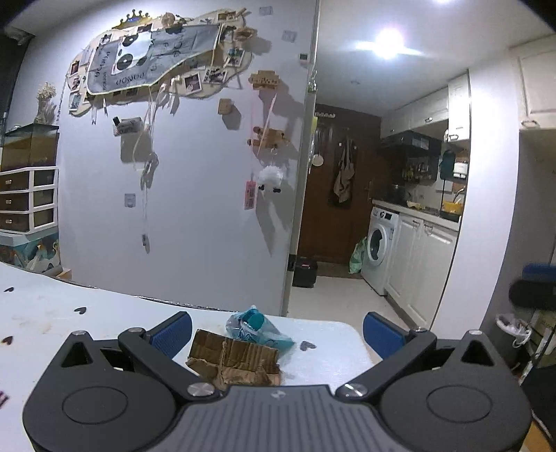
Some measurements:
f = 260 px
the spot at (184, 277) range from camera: 104 centimetres
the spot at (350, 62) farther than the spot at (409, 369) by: 149 centimetres
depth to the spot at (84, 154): 87 centimetres
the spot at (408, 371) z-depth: 7 centimetres
